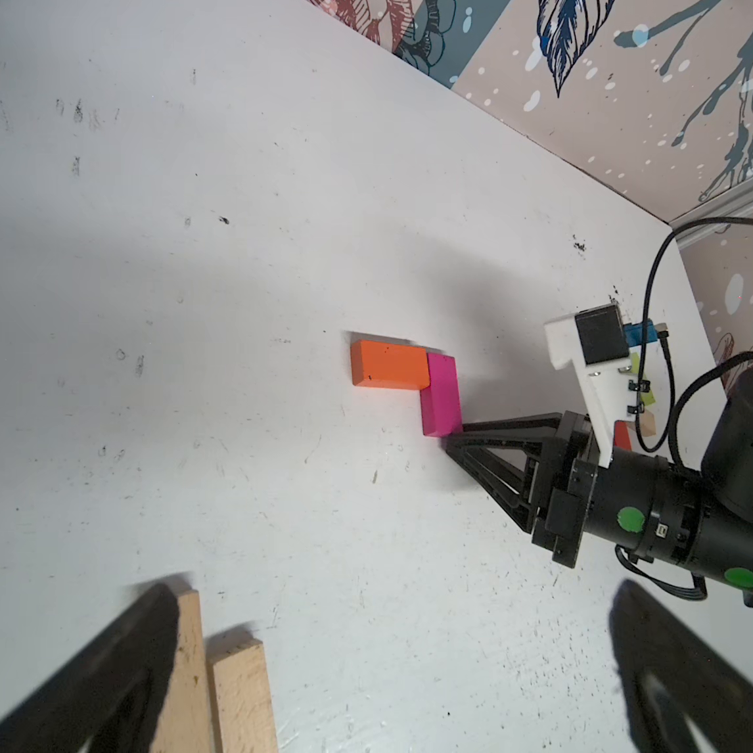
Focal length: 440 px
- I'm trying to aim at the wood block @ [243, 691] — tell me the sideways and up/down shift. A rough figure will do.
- left 7 centimetres, down 14 centimetres
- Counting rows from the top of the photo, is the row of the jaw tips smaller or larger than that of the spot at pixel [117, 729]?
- smaller
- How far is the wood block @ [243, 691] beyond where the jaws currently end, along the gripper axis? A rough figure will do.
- 6 centimetres
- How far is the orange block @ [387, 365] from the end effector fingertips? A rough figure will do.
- 23 centimetres
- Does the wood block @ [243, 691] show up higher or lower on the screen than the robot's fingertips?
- lower
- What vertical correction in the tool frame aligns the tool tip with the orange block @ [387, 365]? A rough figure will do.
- down 7 centimetres
